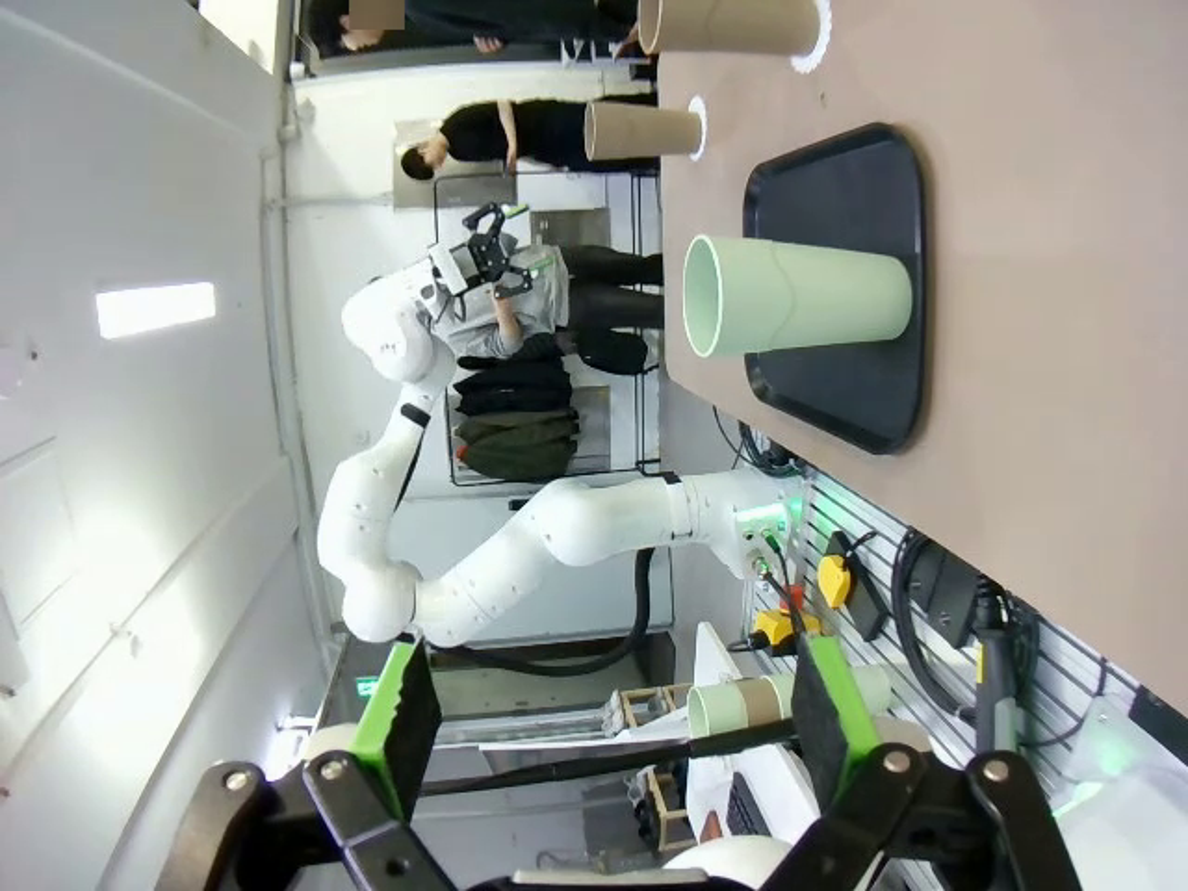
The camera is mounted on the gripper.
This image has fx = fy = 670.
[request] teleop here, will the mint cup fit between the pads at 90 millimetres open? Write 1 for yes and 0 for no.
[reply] 1
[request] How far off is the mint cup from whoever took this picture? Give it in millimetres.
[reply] 435 millimetres.
